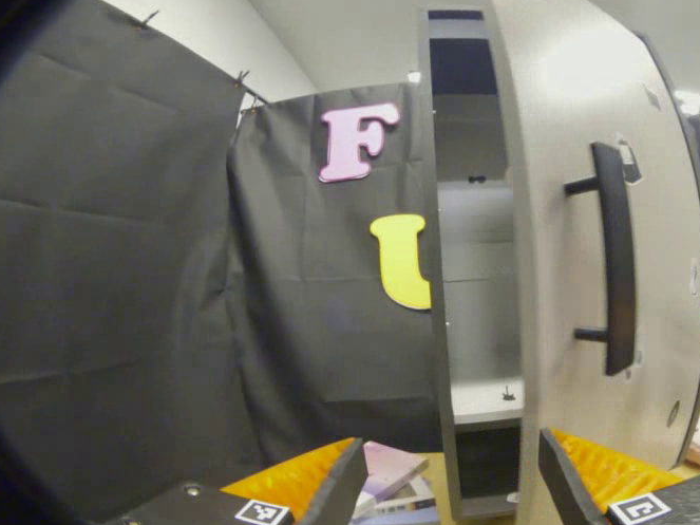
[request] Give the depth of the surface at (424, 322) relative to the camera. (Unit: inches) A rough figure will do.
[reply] Roughly 37in from the viewpoint.
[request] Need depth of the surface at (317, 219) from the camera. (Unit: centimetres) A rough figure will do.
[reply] It's 111cm away.
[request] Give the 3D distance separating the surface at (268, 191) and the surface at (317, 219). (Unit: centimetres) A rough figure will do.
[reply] My estimate is 23cm.
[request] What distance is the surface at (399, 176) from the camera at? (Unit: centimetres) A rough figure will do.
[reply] About 108cm.
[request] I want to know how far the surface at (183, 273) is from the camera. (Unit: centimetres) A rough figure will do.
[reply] I'd estimate 95cm.
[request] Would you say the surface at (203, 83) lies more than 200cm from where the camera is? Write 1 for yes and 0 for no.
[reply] 0
